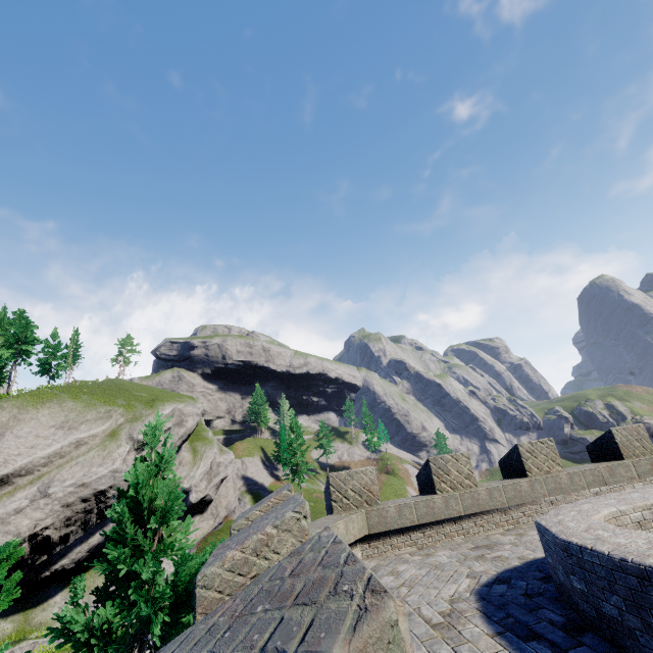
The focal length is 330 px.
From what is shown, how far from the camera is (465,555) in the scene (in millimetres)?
7340

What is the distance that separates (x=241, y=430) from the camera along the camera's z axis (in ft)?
257

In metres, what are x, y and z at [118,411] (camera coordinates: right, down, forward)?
(-23.77, 9.75, 37.38)

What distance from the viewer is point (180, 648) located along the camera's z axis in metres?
1.68

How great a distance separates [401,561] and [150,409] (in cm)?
3926

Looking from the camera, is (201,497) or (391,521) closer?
(391,521)

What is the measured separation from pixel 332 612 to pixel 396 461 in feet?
278

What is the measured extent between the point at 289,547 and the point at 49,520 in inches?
1433

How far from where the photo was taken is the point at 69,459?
3111 cm

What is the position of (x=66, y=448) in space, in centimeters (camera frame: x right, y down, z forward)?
(-2513, 1180, 3159)

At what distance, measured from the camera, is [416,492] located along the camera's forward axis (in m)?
66.8

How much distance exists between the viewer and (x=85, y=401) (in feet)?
120

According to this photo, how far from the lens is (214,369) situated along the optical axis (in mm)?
79312

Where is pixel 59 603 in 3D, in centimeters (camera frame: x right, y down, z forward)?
(-2455, 2549, 3005)

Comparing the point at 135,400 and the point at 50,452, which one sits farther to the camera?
the point at 135,400

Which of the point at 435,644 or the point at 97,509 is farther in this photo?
the point at 97,509

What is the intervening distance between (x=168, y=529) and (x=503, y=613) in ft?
23.2

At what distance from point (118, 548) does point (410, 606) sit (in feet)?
18.8

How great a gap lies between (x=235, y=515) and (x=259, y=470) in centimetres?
1242

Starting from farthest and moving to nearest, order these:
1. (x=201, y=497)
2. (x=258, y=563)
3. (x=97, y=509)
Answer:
(x=201, y=497), (x=97, y=509), (x=258, y=563)

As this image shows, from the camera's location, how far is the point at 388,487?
64250 millimetres

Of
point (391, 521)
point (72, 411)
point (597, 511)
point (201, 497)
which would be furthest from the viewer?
point (201, 497)

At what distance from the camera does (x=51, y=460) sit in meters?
30.5
